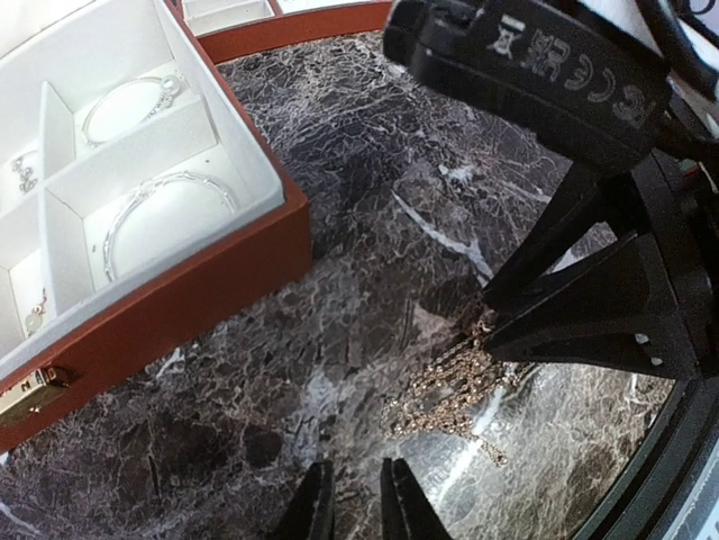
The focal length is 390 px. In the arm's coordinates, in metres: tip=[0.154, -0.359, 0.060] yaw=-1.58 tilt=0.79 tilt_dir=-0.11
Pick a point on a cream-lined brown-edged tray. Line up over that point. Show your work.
Cream-lined brown-edged tray: pixel (206, 242)
Going straight down, the gripper lands at: (345, 456)
Gap right in the picture ≈ -0.044 m
Gap up in the picture ≈ 0.063 m
Picture right, in the arm's axes = (cos(yaw), sin(yaw)) = (cos(-1.58), sin(-1.58)) = (-0.009, -1.000)
Picture up, in the arm's axes = (-sin(yaw), cos(yaw)) = (1.000, -0.009)
Move = gap right × picture right + gap up × picture up = -0.044 × (-0.009, -1.000) + 0.063 × (1.000, -0.009) = (0.063, 0.043) m
Target = tip + move = (0.154, -0.359) + (0.063, 0.043) = (0.217, -0.316) m
Length of the move = √(0.063² + 0.043²) = 0.076 m
Already lined up (within 0.02 m)? 0.076 ≥ 0.02, so no
